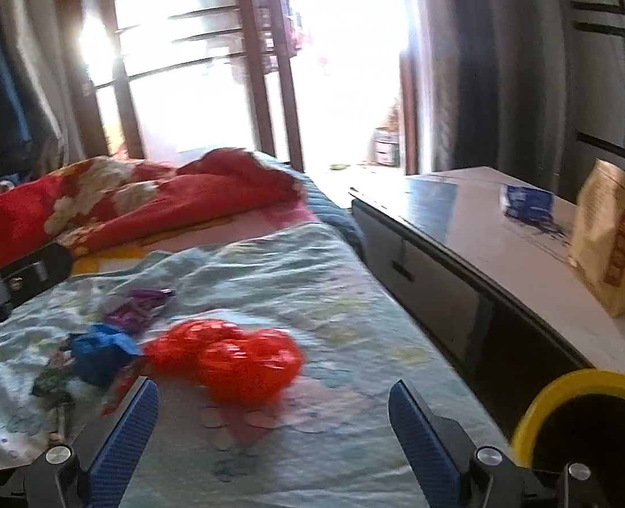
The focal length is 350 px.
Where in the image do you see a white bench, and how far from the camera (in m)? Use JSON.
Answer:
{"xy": [533, 255], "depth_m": 0.678}

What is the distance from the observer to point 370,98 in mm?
2567

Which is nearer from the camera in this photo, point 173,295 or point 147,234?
point 173,295

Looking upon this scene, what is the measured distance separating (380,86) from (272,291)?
8.384 feet

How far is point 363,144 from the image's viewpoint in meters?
2.99

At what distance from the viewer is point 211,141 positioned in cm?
165.4

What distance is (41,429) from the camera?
0.20 meters

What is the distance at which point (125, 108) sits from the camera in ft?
4.51

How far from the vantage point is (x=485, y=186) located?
1.11 meters

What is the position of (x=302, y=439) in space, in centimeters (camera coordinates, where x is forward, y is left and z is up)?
(21.2, 0.5, -12.3)

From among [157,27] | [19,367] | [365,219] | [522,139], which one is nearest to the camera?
[19,367]

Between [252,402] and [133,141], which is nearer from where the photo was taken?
[252,402]

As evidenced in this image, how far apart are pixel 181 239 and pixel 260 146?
1.24m

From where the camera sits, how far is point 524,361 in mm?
541

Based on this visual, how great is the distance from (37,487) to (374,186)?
116.2cm

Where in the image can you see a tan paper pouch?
(611, 237)

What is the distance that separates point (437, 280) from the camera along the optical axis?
79.6 centimetres

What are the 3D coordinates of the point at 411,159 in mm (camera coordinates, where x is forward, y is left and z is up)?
(1990, -596, 572)

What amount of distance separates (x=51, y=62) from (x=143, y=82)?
47.2 cm
